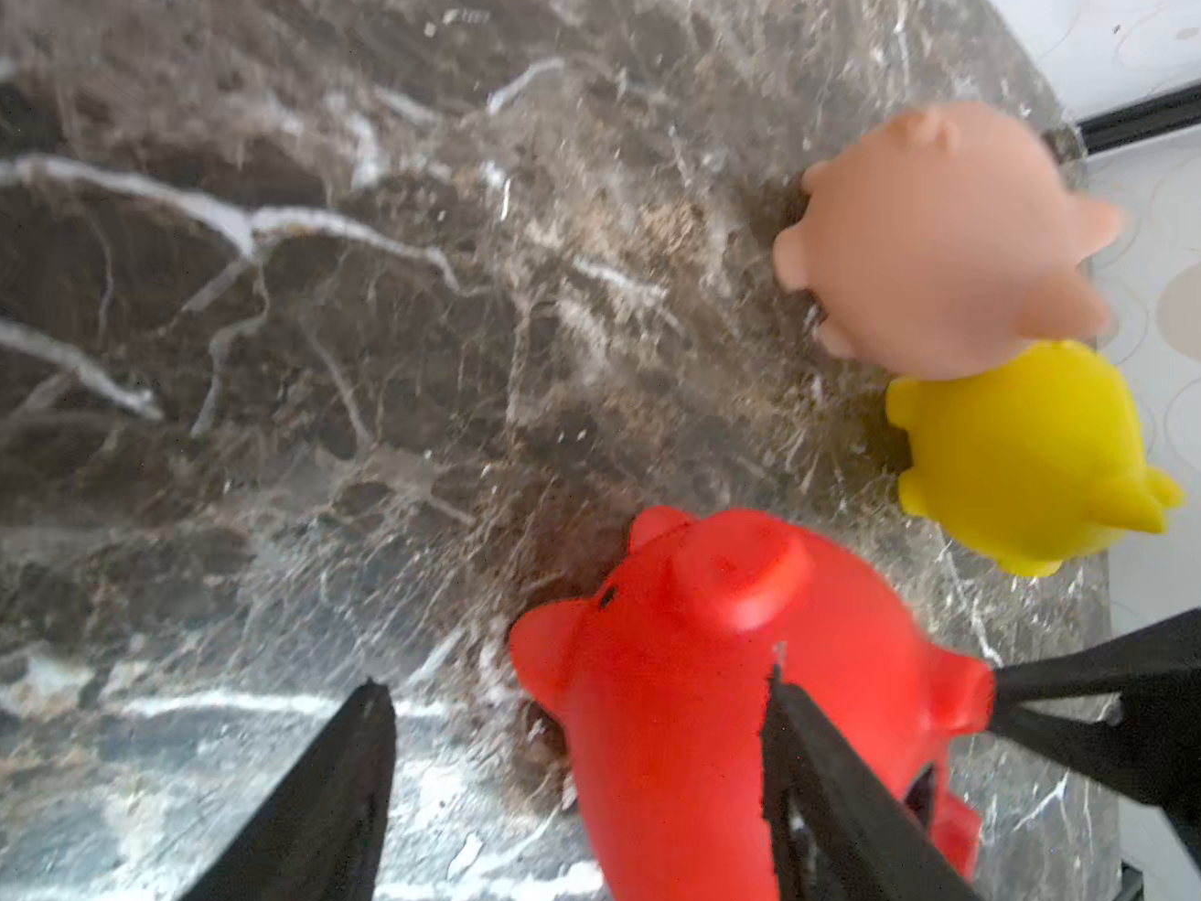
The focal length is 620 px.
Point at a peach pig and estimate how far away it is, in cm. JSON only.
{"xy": [942, 241], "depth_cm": 24.2}
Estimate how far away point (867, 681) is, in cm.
14.0
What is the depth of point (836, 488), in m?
0.317
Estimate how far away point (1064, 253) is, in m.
0.245
